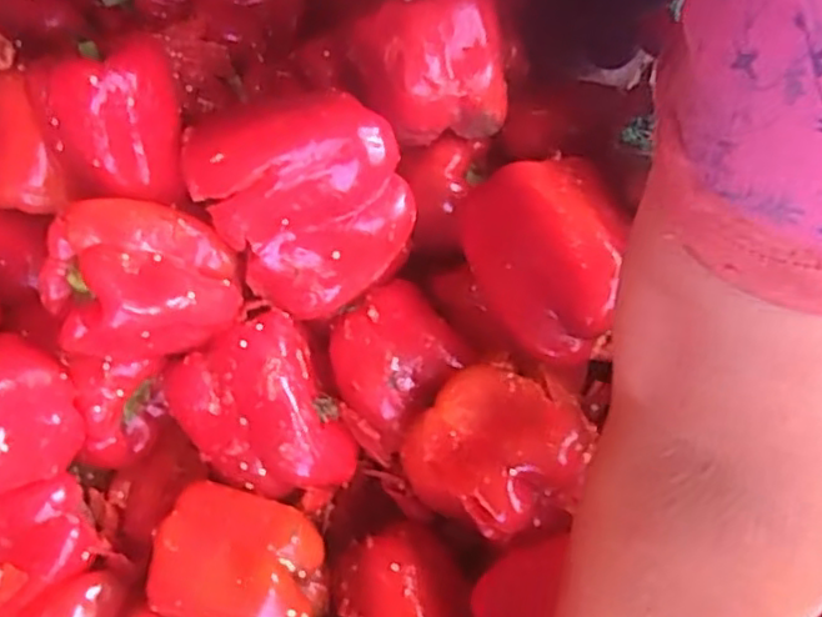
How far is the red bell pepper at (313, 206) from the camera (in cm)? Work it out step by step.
Opposite edges: (189, 196), (411, 196)
Real span ≈ 13.5 cm
Span in the image = 411 − 189 = 222 px
Focal length ≈ 760 px
Distance from the camera = focal length × real span / span in the image = 760 × 13.5 / 222 = 46.2 cm
